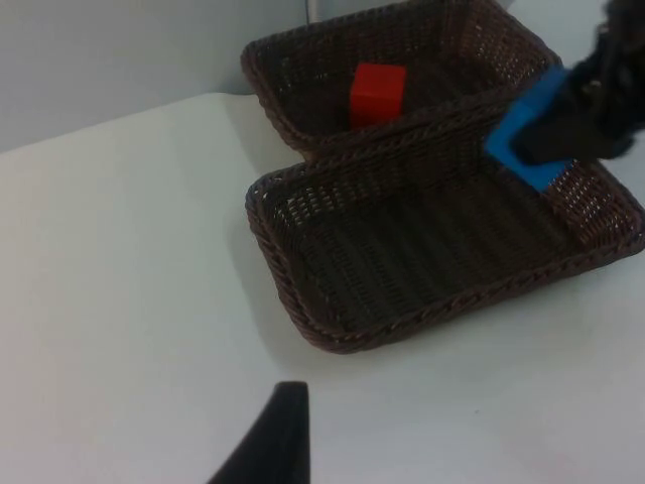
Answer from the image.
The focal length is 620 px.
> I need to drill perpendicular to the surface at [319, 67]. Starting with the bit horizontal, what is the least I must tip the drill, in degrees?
16 deg.
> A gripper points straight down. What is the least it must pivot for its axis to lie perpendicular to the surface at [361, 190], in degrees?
72 deg.
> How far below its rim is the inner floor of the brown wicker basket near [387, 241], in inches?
2 in.
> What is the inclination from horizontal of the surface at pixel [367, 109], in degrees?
90 deg.
